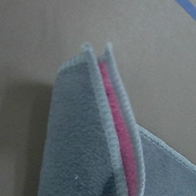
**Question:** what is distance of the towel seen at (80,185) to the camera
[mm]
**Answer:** 183 mm

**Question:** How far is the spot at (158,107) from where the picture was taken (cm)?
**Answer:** 26 cm

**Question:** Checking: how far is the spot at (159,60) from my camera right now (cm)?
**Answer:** 26 cm

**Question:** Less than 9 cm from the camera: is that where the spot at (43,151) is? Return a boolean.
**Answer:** false

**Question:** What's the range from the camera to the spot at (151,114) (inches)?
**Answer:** 10 in

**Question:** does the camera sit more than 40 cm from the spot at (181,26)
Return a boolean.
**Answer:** false

